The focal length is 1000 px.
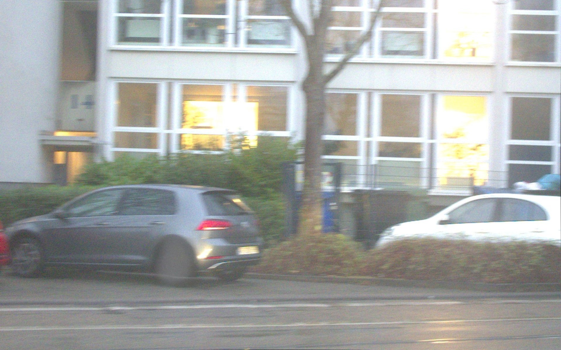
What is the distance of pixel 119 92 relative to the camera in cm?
2762

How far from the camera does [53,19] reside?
27052 millimetres

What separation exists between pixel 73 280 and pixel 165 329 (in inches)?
201

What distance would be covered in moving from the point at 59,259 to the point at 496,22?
2054cm

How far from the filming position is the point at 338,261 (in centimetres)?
1622

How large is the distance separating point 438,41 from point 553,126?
634 cm

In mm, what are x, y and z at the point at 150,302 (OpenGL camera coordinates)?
(-1595, -1612, -12404)

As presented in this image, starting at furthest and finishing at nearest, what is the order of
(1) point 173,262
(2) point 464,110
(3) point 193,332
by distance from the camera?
(2) point 464,110 > (1) point 173,262 > (3) point 193,332

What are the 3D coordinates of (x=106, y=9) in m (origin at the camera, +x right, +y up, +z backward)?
(-5.18, 4.86, -30.13)

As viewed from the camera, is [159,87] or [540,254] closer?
[540,254]

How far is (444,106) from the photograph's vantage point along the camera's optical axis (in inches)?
1118

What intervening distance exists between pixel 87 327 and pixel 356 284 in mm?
6235

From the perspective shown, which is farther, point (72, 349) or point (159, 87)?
point (159, 87)

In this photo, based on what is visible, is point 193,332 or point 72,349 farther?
point 193,332

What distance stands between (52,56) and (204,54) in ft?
13.6

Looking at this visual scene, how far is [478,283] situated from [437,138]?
14.2 meters

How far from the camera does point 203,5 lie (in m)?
34.0

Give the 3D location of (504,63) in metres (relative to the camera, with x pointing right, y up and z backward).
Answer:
(6.38, 3.04, -28.28)

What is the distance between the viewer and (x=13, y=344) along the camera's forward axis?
841cm

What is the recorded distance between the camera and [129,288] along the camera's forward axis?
44.1 ft

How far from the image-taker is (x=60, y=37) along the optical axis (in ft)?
91.2

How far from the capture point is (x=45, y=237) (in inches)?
596

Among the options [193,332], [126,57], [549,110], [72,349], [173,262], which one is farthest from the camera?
[549,110]
